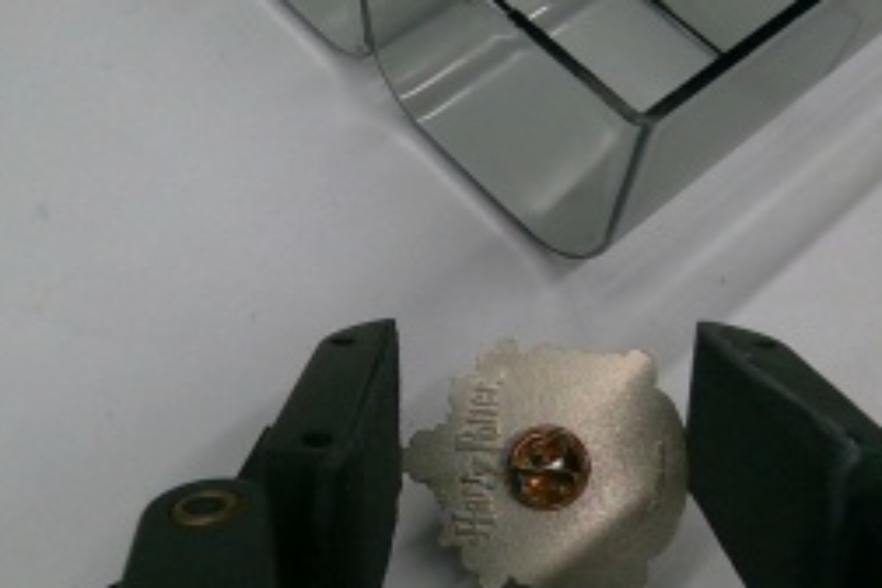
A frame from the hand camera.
need width of the silver pin badge at (575, 523) Approximately 35mm
camera to the silver pin badge at (575, 523) distance pls Approximately 94mm
